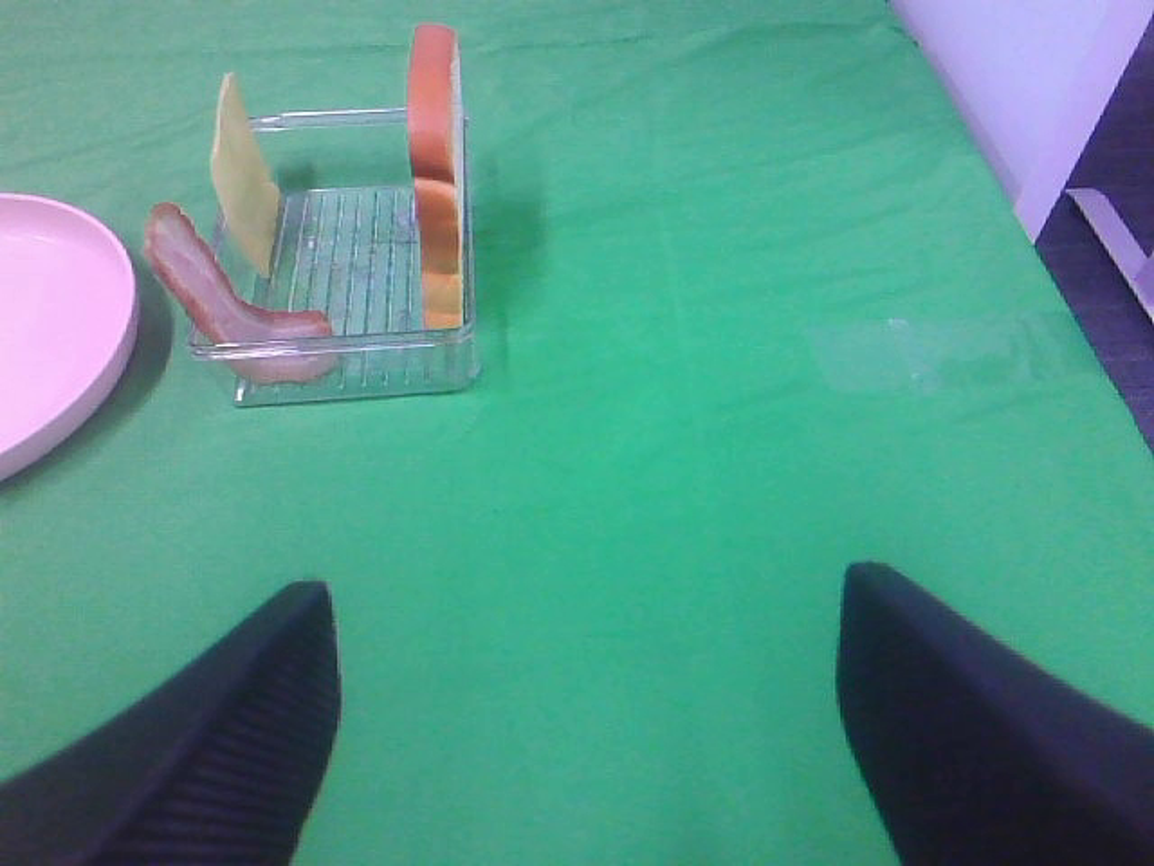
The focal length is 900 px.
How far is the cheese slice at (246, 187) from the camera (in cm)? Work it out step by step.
Actual size ≈ 9.0 cm
Edge pixels: (218, 103), (271, 262)
Apparent size = √((271 - 218)² + (262 - 103)²) = 168 px
Distance from the camera = focal length × actual size / apparent size = 900 × 9.0 / 168 = 48.2 cm
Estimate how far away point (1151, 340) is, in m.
1.180
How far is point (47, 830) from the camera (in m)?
0.065
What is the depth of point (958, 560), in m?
0.402
